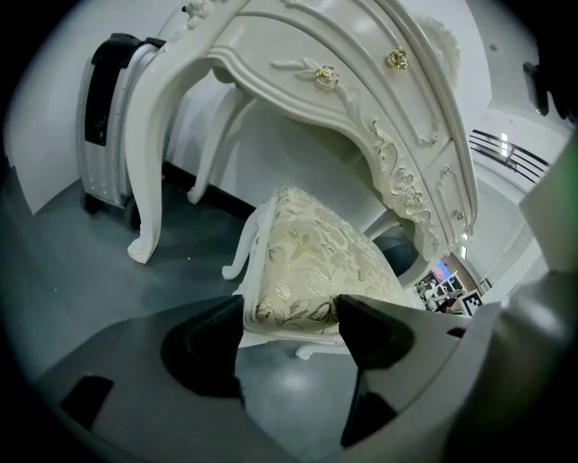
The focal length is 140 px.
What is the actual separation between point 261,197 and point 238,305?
55.5 cm

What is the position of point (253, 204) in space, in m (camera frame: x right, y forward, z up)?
(-0.169, 0.609, 0.114)

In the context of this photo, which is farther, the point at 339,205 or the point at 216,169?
the point at 339,205

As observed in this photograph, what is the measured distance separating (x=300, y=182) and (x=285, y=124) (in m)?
0.22

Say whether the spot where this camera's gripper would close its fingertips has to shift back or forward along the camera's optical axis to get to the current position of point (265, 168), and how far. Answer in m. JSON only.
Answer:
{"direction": "forward", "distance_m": 0.389}

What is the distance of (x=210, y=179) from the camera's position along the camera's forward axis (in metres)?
0.52

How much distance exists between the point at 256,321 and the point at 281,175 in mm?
524

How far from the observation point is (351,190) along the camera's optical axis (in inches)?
21.86

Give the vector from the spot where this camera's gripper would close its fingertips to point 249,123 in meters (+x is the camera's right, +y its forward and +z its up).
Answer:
(-0.146, 0.278, 0.416)

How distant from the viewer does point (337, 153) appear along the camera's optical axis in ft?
1.30

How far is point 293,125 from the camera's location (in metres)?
0.39

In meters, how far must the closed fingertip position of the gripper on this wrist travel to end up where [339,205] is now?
0.57

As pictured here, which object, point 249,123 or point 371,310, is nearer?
point 371,310

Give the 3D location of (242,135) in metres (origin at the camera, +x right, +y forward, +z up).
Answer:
(-0.169, 0.412, 0.334)

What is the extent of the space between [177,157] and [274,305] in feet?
2.17

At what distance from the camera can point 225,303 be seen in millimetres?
64

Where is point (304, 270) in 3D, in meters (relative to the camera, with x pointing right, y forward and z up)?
(0.010, 0.096, -0.030)

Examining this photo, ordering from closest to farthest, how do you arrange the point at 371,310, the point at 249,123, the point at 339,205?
the point at 371,310 < the point at 249,123 < the point at 339,205

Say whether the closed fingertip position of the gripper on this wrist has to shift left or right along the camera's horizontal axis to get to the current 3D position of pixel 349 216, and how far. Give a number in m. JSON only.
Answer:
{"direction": "right", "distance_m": 0.292}

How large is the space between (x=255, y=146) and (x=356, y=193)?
46.2cm

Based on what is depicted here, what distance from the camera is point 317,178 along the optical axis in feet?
1.73

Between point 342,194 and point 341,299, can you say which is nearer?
point 341,299

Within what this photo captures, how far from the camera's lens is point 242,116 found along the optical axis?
0.37m

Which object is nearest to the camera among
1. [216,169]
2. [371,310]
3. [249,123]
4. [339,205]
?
[371,310]

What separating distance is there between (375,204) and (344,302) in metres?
0.67

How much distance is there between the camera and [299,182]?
1.762ft

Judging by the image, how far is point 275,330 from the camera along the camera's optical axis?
73mm
